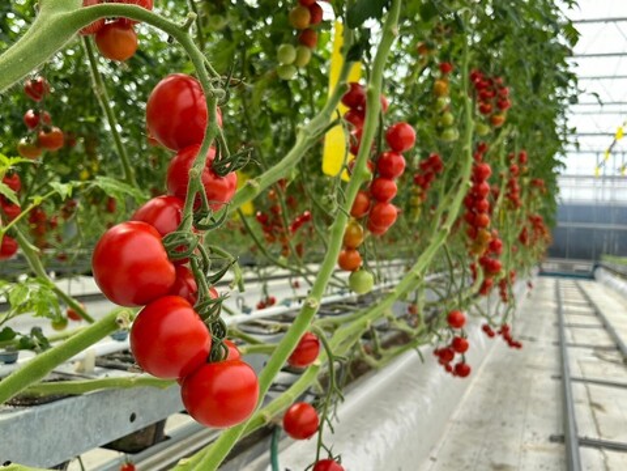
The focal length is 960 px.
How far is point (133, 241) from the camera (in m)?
0.361
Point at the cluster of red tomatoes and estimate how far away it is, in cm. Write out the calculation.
Pixel: (169, 279)
Edges: (156, 88), (197, 420)
Span in the image = √((197 - 156)² + (420 - 88)²) = 335 px
True span ≈ 13.3 cm
Distance from the camera = focal length × true span / span in the image = 960 × 13.3 / 335 = 38.1 cm
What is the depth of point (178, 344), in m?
0.369
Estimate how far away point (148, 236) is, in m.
0.365
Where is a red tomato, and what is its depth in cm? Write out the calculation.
Pixel: (132, 264)
Edges: (112, 226), (149, 301)
Span in the image = √((149 - 112)² + (301 - 226)²) = 84 px
True span ≈ 3.2 cm
Distance from the camera = focal length × true span / span in the image = 960 × 3.2 / 84 = 36.6 cm
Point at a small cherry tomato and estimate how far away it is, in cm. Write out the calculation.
Pixel: (208, 177)
Edges: (170, 162), (234, 194)
Span in the image = √((234 - 170)² + (194 - 162)²) = 72 px
True span ≈ 3.0 cm
Distance from the camera = focal length × true span / span in the image = 960 × 3.0 / 72 = 40.0 cm
